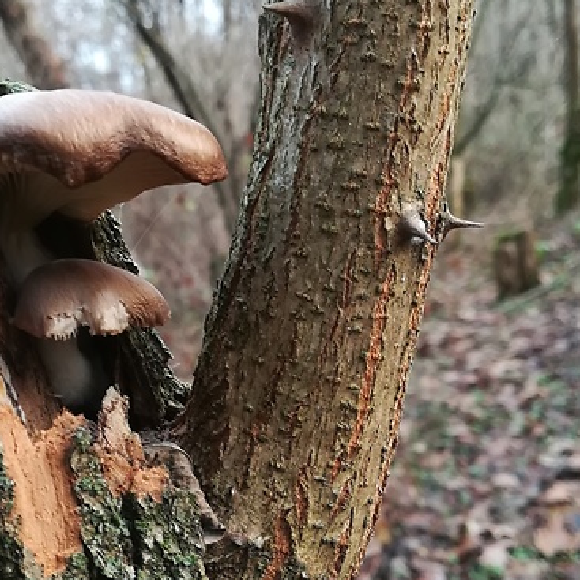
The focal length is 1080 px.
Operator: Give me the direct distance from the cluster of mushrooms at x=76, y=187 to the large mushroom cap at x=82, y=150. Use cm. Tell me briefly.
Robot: ~1.2 cm
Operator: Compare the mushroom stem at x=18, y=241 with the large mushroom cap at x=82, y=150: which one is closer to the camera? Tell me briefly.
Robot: Should be the large mushroom cap.
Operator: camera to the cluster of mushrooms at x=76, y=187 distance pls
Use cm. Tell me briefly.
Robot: Looks like 30.6 cm.
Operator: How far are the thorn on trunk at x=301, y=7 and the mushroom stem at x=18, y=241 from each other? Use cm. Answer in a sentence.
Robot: They're about 11.8 cm apart.
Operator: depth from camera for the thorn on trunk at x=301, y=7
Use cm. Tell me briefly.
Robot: Depth: 33.2 cm.
